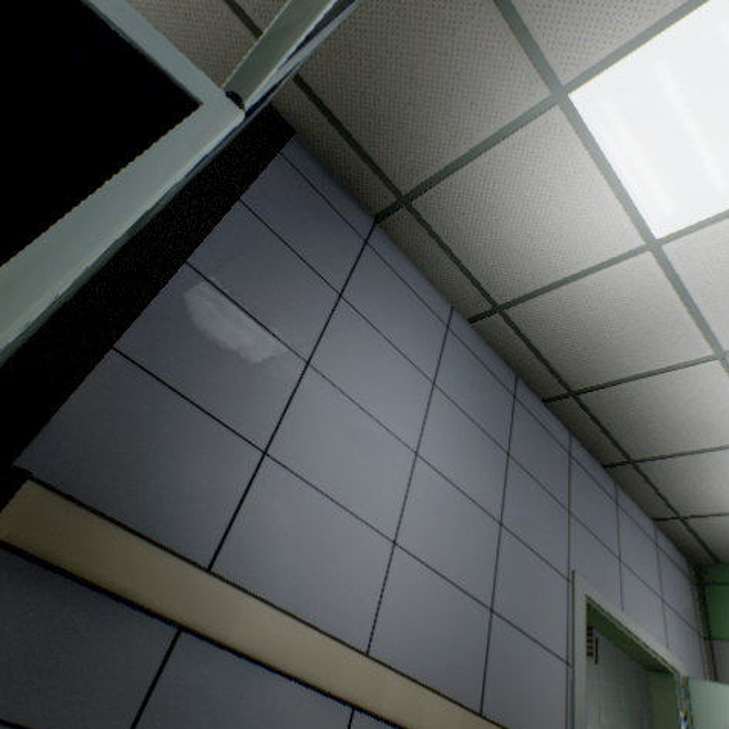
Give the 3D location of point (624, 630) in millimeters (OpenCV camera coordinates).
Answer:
(1934, 1962, 3719)

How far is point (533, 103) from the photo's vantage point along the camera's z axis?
7.35 ft

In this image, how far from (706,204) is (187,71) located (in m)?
2.46

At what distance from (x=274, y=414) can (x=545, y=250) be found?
185 centimetres

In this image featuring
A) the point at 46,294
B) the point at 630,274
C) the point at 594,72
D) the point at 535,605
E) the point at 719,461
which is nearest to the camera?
the point at 46,294

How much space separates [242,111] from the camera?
1.29m

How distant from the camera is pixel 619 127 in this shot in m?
2.21

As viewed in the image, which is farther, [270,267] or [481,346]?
[481,346]

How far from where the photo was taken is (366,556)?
2.26 m

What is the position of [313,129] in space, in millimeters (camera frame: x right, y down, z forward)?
(-287, -1324, 2678)

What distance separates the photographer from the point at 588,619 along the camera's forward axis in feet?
12.2

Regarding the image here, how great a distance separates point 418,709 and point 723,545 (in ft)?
13.6

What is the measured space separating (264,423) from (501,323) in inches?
77.4

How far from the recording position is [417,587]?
2.42 m

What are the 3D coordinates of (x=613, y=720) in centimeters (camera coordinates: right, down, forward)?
(240, 340, 487)

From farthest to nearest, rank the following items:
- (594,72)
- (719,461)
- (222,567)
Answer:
(719,461)
(594,72)
(222,567)

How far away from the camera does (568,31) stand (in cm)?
198

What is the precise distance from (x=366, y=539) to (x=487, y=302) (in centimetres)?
177

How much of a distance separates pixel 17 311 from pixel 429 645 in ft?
7.41

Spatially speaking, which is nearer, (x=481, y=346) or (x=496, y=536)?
(x=496, y=536)

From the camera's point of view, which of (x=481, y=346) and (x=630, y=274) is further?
(x=481, y=346)

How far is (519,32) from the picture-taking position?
2.05 metres

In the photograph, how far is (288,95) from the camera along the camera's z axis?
101 inches
